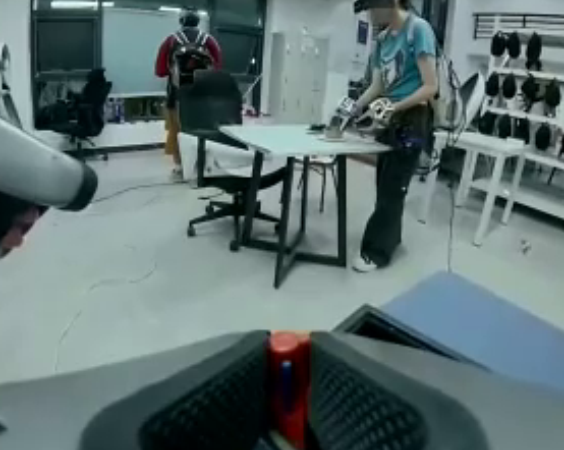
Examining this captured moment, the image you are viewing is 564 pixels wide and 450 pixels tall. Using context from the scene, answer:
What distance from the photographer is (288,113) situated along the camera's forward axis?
4.456 meters

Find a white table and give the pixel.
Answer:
(306,143)

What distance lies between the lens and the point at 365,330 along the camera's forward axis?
29.3cm

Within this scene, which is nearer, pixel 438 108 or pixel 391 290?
pixel 438 108

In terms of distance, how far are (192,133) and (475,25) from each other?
795.8cm

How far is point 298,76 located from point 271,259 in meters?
3.444

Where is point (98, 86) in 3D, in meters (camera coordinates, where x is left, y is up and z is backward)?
(2.104, 1.495, -2.957)

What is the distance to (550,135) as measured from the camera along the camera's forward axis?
2190 mm

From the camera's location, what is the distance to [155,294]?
1500 millimetres

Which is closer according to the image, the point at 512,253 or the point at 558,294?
the point at 558,294

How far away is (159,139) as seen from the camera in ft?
12.453

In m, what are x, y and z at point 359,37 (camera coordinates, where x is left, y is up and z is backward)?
(-1.358, 3.251, -4.622)

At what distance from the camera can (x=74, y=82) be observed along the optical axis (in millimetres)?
3088

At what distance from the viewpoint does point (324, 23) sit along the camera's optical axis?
421.0 cm

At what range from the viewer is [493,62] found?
7.881ft

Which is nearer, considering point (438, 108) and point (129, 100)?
point (438, 108)

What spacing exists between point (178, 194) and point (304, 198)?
3.889ft

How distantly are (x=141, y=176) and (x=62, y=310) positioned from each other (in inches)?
74.21

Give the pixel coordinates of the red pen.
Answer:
(288, 377)
